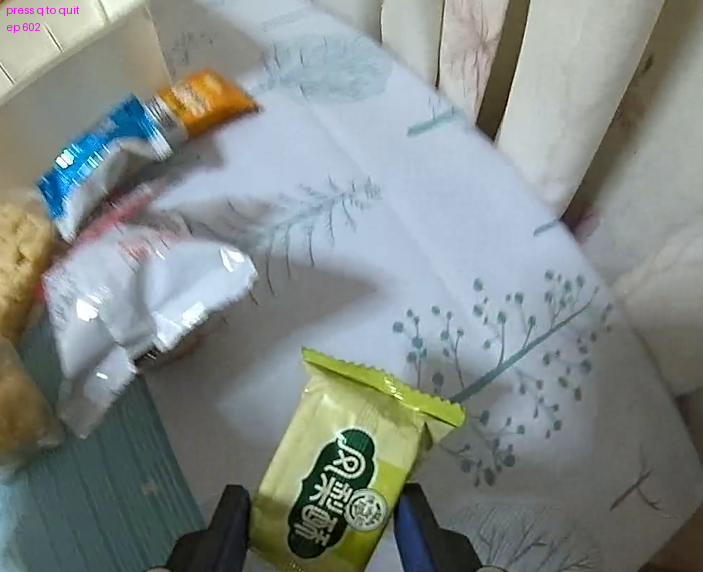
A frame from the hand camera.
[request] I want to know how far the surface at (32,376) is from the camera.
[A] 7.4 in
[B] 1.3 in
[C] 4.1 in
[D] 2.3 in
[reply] [A] 7.4 in
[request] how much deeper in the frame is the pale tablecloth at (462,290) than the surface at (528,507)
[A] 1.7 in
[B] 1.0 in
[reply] [A] 1.7 in
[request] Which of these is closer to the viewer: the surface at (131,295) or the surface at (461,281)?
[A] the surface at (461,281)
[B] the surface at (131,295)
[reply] [B] the surface at (131,295)
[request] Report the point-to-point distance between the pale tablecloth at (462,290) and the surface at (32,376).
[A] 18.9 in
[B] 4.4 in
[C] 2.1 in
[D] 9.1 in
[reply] [D] 9.1 in
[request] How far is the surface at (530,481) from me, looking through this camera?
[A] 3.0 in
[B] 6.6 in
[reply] [B] 6.6 in
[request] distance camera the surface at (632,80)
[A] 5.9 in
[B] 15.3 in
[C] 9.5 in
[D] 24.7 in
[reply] [A] 5.9 in
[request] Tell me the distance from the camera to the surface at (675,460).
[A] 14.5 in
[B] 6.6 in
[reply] [B] 6.6 in
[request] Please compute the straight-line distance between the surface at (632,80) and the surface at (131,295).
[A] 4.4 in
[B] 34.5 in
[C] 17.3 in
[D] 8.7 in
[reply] [D] 8.7 in
